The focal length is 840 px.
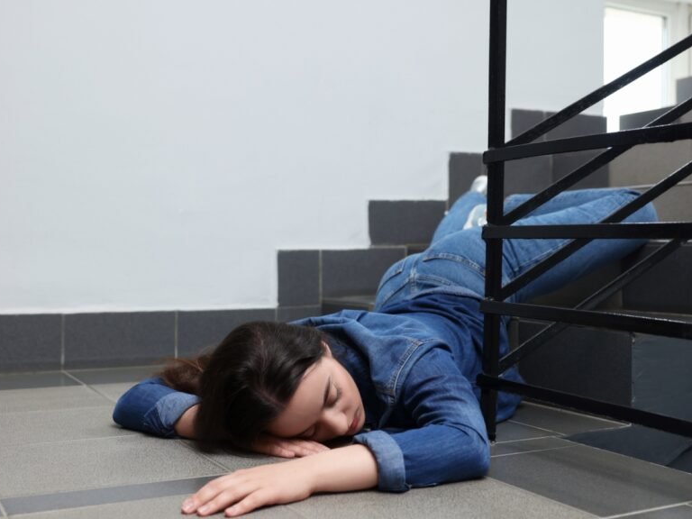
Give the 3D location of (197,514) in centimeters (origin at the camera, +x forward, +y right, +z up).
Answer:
(115, -20, -35)

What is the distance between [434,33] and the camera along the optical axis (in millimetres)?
3277

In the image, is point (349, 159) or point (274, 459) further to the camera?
point (349, 159)

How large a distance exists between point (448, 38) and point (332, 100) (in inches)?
23.5

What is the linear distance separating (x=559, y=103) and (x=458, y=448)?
254 cm

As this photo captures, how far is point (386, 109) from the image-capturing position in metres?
3.16

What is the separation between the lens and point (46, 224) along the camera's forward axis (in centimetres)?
255

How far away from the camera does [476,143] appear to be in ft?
11.1

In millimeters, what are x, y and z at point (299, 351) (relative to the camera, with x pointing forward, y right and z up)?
(1358, -75, -149)

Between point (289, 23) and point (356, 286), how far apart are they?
964 mm

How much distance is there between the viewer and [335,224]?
304 cm

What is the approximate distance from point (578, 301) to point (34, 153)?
1654 mm

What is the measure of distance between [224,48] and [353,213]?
0.74m

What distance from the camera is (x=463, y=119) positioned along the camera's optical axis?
3332 millimetres

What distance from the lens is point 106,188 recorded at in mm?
2635

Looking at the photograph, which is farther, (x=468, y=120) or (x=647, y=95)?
(x=647, y=95)

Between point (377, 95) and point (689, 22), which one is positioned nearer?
point (377, 95)

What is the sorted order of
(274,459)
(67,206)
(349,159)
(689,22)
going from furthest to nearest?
(689,22) > (349,159) > (67,206) > (274,459)

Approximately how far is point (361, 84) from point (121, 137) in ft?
3.07

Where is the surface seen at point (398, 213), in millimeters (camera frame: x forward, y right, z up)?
(3154, 197, 171)

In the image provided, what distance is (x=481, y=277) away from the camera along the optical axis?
6.45 feet

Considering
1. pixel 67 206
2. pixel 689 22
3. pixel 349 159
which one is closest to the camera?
pixel 67 206

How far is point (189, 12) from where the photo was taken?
2.76 meters
